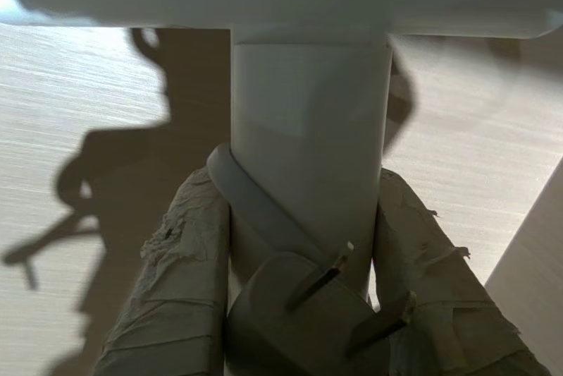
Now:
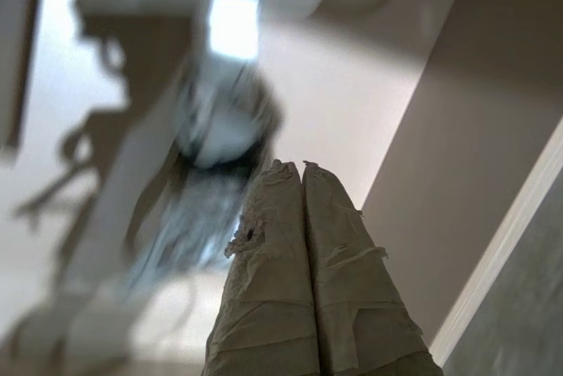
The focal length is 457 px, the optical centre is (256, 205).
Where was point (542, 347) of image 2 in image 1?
out of view
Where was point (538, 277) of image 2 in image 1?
out of view
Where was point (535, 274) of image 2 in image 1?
out of view
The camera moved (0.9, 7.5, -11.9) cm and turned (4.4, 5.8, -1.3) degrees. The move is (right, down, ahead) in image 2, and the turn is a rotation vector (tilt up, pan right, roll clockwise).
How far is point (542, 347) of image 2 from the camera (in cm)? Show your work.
Same point in image 1: out of view, so can't triangulate
Estimated depth ≈ 31.1 cm
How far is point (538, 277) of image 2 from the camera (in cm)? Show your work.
Same point in image 1: out of view, so can't triangulate
Estimated depth ≈ 32.1 cm
